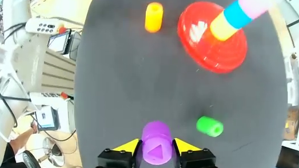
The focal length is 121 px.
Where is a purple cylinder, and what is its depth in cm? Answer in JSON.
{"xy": [156, 143], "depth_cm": 9.4}
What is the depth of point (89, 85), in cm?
20.2
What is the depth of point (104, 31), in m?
0.203
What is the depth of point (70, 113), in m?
0.625
